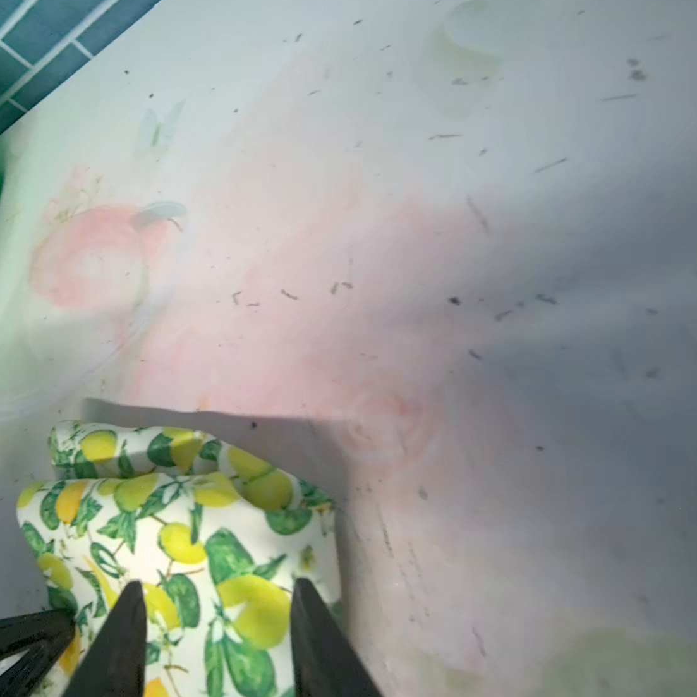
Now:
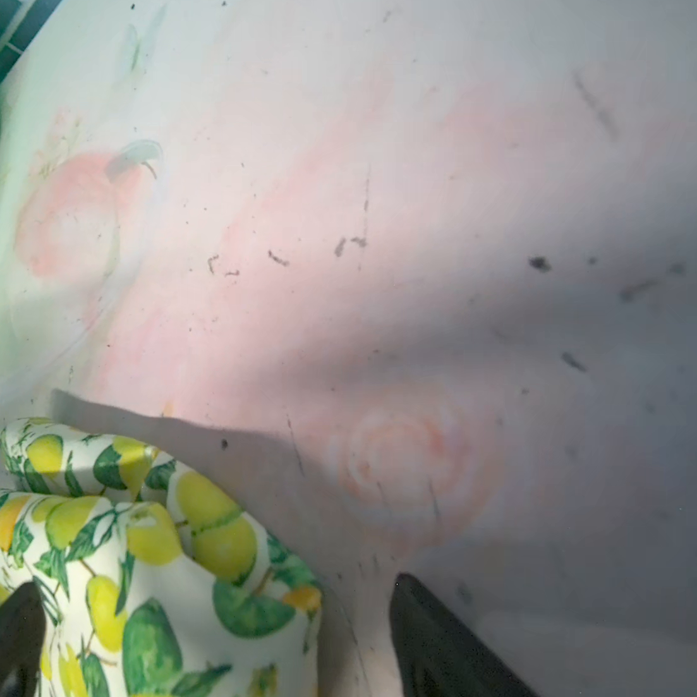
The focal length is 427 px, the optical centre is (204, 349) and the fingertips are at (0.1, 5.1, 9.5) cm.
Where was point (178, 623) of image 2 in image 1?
[244, 539]
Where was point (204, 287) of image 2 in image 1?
[230, 314]
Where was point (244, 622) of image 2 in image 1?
[288, 526]
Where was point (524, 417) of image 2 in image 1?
[452, 388]
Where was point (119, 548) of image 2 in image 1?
[188, 501]
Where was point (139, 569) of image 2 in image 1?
[207, 512]
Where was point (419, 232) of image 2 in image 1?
[385, 281]
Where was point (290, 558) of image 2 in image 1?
[316, 492]
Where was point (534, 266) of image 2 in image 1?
[452, 302]
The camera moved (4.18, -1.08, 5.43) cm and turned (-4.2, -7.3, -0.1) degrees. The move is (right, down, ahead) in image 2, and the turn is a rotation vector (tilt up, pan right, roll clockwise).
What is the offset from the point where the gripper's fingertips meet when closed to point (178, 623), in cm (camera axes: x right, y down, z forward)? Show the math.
In image 1: (244, 539)
Lens distortion: small
With the camera's turn undone = (244, 539) rotated by (4.2, 7.3, 0.1) degrees = (298, 506)
Shift in x = 298 - 178 = 120 px
Pixels from centre = 298 - 204 = 94 px
Depth = (focal length * move right - pixels from centre * move ahead) / shift = (427 * 4.18 - 94 * 5.43) / 120 = (1784.86 - 510.42) / 120 = 1274.44 / 120 = 10.6 cm
Right of the camera: about -0.7 cm
Down from the camera: about 6.4 cm
From the fingertips = (right, down, depth) - fingertips = (-0.7, 6.4, 10.6) - (0.1, 5.1, 9.5) = (-0.8, 1.3, 1.1) cm
Between the fingers? maybe
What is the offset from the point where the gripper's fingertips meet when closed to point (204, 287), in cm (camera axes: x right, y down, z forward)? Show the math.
In image 1: (230, 314)
Lens distortion: small
With the camera's turn undone = (230, 314) rotated by (4.2, 7.3, 0.1) degrees = (286, 281)
Shift in x = 286 - 204 = 82 px
Pixels from centre = 286 - 204 = 82 px
Depth = (focal length * move right - pixels from centre * move ahead) / shift = (427 * 4.18 - 82 * 5.43) / 82 = (1784.86 - 445.26) / 82 = 1339.6 / 82 = 16.3 cm
Right of the camera: about 0.0 cm
Down from the camera: about -2.2 cm
From the fingertips = (right, down, depth) - fingertips = (0.0, -2.2, 16.3) - (0.1, 5.1, 9.5) = (-0.1, -7.3, 6.8) cm
Between the fingers? no
